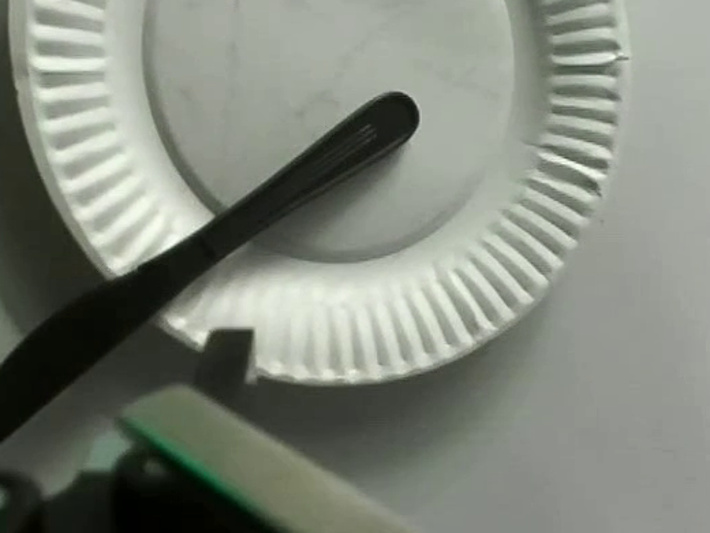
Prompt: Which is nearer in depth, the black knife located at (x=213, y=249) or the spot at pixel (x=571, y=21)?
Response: black knife located at (x=213, y=249)

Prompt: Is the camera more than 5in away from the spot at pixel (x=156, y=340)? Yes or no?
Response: Yes.

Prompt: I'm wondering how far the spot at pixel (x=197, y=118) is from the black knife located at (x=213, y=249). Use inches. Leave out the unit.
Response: 1.7

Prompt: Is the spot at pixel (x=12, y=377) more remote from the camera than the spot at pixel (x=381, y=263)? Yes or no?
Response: No.

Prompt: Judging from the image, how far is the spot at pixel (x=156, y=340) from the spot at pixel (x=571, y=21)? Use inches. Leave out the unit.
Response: 7.4

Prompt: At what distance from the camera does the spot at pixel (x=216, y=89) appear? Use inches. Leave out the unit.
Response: 12.5

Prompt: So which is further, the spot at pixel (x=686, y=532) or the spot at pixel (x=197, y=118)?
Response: spot at pixel (x=686, y=532)

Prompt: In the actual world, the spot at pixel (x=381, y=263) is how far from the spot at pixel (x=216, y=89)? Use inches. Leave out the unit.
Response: 3.2

